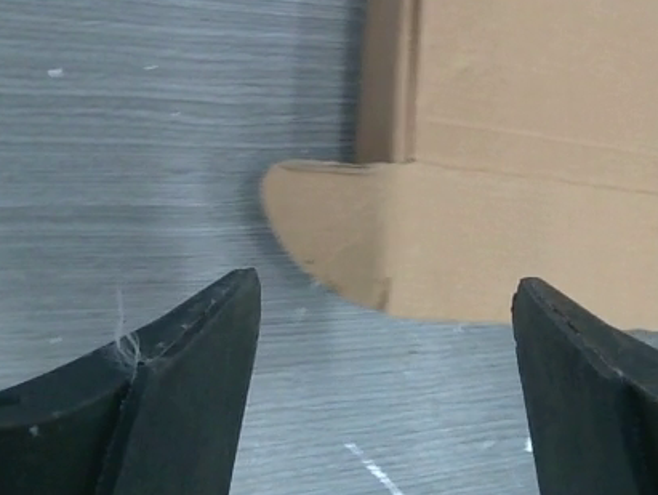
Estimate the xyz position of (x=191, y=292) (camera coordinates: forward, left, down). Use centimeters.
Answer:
(27.3, 5.7, 1.8)

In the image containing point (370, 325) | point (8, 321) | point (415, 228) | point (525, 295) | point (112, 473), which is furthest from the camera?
point (370, 325)

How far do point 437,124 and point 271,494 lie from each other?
17.2cm

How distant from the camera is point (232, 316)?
0.129 metres

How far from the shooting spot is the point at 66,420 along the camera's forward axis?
0.223 ft

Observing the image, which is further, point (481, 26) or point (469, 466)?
point (469, 466)

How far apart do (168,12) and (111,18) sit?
0.024 meters

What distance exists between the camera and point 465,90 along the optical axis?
238mm

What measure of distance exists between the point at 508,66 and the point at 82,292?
0.635 ft

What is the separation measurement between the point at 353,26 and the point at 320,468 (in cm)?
20.3

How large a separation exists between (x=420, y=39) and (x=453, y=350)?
147 mm

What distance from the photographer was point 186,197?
10.76 inches

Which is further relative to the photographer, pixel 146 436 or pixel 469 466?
pixel 469 466

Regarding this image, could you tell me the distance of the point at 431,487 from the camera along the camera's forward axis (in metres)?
0.296

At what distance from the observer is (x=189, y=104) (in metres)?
0.274

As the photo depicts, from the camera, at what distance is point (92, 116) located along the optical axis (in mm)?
265

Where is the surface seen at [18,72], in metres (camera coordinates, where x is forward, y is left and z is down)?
(0.259, 0.124, -0.070)

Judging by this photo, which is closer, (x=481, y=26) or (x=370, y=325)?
(x=481, y=26)

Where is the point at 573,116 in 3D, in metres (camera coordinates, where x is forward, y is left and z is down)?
(0.249, -0.102, -0.054)

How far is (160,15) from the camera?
0.894 ft

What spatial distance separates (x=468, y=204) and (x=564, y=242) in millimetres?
45

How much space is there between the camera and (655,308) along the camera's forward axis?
0.257 m

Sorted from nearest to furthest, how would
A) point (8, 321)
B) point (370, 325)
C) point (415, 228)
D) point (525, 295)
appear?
point (525, 295) → point (415, 228) → point (8, 321) → point (370, 325)
